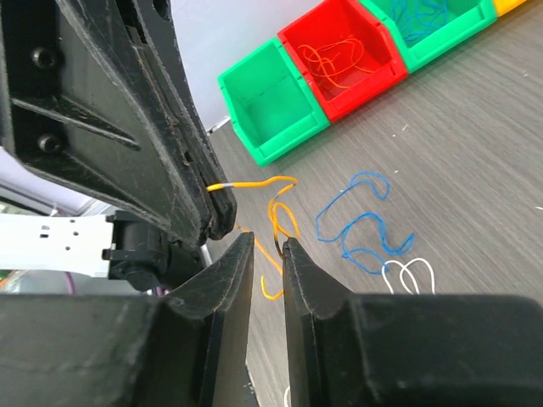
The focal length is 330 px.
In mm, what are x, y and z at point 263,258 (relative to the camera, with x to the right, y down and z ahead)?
(-13, 76, 459)

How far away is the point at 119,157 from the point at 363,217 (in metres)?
0.347

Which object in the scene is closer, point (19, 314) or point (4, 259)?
point (19, 314)

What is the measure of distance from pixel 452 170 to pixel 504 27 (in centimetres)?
21.9

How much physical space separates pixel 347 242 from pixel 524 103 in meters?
0.260

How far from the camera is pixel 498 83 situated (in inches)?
15.93

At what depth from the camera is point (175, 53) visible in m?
0.113

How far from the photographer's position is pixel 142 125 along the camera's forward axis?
10.2cm

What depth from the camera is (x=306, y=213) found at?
1.497 ft

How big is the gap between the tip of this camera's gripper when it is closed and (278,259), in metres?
0.303

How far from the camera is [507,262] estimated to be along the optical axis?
324mm

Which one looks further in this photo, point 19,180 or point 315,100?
point 19,180

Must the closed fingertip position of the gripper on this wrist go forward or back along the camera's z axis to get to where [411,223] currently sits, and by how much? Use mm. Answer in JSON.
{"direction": "forward", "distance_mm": 235}

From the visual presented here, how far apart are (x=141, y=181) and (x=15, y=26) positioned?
0.195 ft

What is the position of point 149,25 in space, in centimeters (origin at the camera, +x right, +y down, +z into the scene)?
(-4.0, -5.8, 10.8)

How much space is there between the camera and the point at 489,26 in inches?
17.42

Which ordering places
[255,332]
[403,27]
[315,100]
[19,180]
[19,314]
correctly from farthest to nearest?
[19,180] > [403,27] > [315,100] > [255,332] > [19,314]

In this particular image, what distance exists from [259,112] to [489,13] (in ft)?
1.148

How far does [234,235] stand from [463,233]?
30.0cm

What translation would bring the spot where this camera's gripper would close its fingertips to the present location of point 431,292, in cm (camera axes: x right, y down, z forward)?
(16.8, 7.5, 19.5)

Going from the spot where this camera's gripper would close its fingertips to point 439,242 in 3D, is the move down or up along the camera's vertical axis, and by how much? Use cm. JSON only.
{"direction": "down", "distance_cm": 2.6}

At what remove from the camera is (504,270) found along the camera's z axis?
12.70 inches

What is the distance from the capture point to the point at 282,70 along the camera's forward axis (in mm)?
566

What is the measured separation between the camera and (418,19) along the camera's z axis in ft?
1.618

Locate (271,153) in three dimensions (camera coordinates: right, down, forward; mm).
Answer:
(-1, -73, 485)

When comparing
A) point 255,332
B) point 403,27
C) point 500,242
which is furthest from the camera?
point 403,27

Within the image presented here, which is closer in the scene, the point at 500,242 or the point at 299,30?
the point at 500,242
